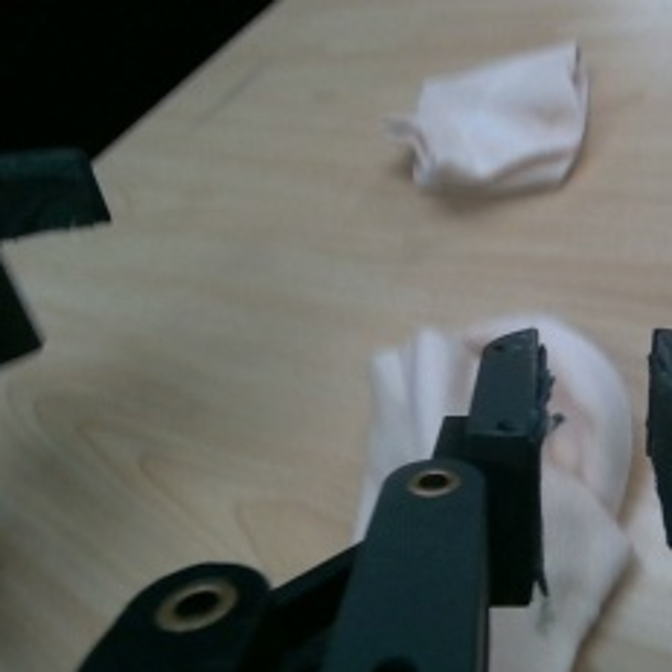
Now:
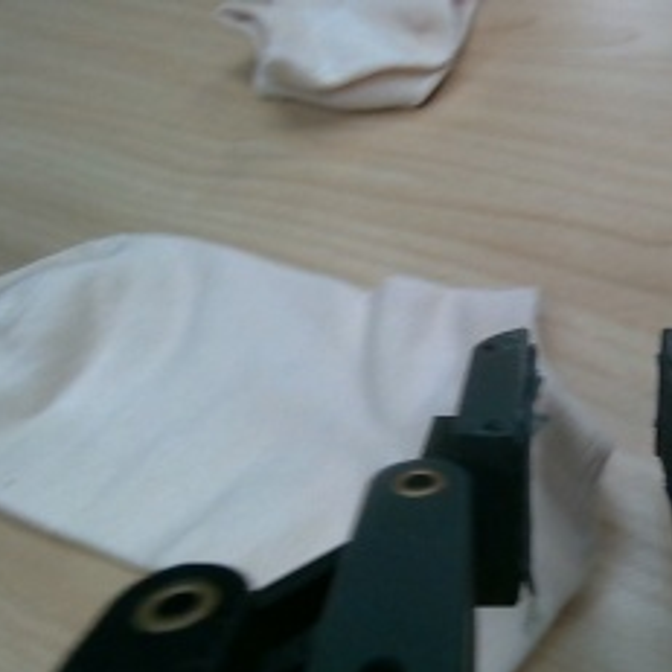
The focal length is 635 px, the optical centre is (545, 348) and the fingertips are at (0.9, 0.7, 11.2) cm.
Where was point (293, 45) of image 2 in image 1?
[450, 148]
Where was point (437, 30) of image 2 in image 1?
[566, 116]
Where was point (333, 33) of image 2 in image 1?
[480, 133]
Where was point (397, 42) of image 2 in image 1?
[533, 132]
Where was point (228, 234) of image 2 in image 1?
[421, 310]
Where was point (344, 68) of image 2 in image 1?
[496, 162]
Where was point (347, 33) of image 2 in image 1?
[491, 131]
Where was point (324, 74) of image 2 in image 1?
[480, 169]
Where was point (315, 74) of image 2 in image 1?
[474, 170]
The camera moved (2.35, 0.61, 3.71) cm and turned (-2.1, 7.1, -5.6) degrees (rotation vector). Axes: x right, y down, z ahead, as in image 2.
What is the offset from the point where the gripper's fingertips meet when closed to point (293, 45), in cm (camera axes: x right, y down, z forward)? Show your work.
Same point in image 1: (450, 148)
Lens distortion: small
With the camera's turn undone = (450, 148) rotated by (2.1, -7.1, 5.6) degrees = (388, 104)
Parallax in x = 388 - 293 = 95 px
Pixels from centre = 388 - 545 = -157 px
Depth = (focal length * move right - pixels from centre * move ahead) / parallax = (635 * 2.35 - (-157) * 3.71) / 95 = (1492.25 - (-582.47)) / 95 = 2074.72 / 95 = 21.8 cm
Right of the camera ~ -8.8 cm
Down from the camera ~ -10.5 cm
From the fingertips = (right, down, depth) - fingertips = (-8.8, -10.5, 21.8) - (0.9, 0.7, 11.2) = (-9.7, -11.2, 10.6) cm
If I closed now, would that point be between the fingertips? no
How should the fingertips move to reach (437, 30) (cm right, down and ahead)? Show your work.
Same point in image 1: (566, 116)
Lens distortion: small
With the camera's turn undone = (566, 116) rotated by (2.1, -7.1, 5.6) degrees = (511, 88)
Parallax in x = 511 - 437 = 74 px
Pixels from centre = 511 - 545 = -34 px
Depth = (focal length * move right - pixels from centre * move ahead) / parallax = (635 * 2.35 - (-34) * 3.71) / 74 = (1492.25 - (-126.14)) / 74 = 1618.39 / 74 = 21.9 cm
Right of the camera ~ -3.8 cm
Down from the camera ~ -11.1 cm
From the fingertips = (right, down, depth) - fingertips = (-3.8, -11.1, 21.9) - (0.9, 0.7, 11.2) = (-4.7, -11.8, 10.7) cm
If I closed now, would that point be between the fingertips? no
